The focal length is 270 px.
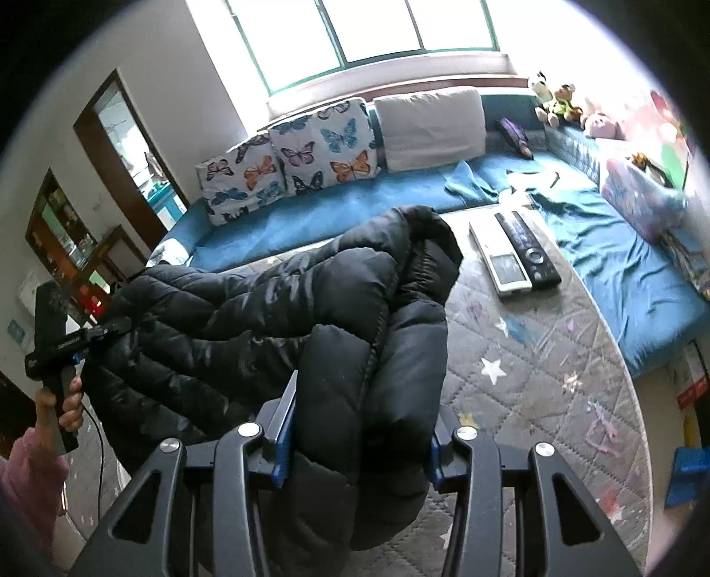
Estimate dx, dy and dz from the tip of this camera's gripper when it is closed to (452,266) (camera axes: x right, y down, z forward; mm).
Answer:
(47, -56, 0)

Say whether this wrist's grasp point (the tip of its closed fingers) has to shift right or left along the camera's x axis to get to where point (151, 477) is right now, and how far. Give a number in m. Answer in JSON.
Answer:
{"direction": "left", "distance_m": 0.058}

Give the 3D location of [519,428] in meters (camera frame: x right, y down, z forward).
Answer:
(0.130, 0.097, 0.173)

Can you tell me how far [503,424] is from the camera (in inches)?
7.08

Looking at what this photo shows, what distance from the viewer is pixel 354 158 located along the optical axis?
3.608ft

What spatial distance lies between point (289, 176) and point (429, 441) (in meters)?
1.334

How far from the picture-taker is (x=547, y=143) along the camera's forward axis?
90.4cm

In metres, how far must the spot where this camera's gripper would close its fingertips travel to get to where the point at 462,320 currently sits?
0.159

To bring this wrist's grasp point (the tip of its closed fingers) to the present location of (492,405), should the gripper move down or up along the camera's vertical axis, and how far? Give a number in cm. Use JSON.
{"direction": "down", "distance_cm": 4.5}

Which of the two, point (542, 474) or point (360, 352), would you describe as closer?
point (542, 474)

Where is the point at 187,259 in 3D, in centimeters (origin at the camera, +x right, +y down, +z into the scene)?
(-83.9, -23.3, 116.3)

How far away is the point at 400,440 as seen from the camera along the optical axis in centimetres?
7.8

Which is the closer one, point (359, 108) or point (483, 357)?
point (483, 357)

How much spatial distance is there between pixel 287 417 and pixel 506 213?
1.190 ft

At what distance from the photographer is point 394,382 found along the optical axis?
89mm

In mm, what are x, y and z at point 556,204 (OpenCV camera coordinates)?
(654, -331, 665)

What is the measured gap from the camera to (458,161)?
1.035 m

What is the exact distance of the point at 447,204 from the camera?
33.15 inches

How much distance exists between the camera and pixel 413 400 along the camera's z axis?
8.3 cm

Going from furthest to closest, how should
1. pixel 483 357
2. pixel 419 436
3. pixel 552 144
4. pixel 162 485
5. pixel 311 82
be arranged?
pixel 311 82 > pixel 552 144 > pixel 483 357 > pixel 419 436 > pixel 162 485

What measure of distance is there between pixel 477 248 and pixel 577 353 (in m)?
0.173

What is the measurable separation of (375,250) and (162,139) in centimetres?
176.1

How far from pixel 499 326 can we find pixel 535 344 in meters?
0.040

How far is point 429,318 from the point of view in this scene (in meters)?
0.107

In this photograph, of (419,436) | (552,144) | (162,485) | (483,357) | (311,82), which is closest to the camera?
(162,485)

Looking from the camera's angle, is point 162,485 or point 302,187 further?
point 302,187

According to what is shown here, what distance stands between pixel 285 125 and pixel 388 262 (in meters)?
1.277
